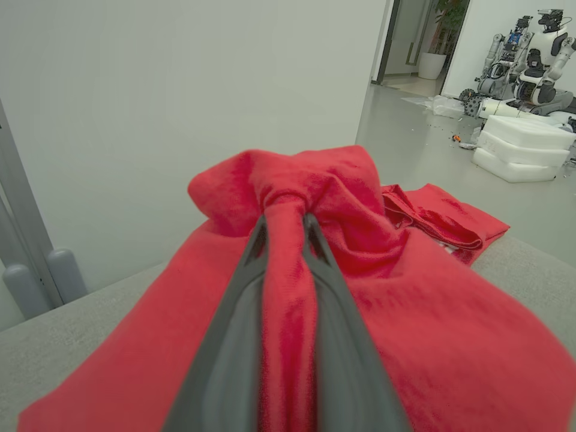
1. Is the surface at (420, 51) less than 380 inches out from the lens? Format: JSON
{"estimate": true}
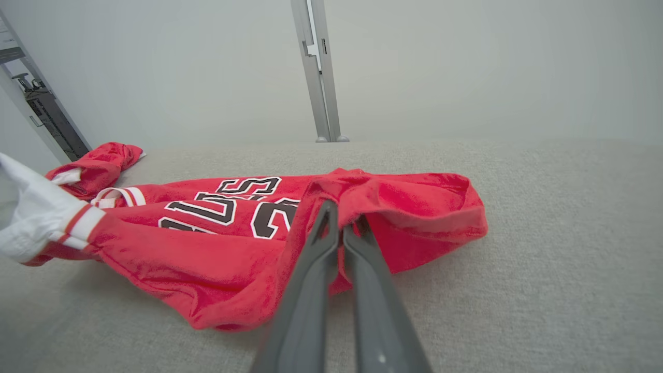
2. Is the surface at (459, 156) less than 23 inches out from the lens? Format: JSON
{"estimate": true}
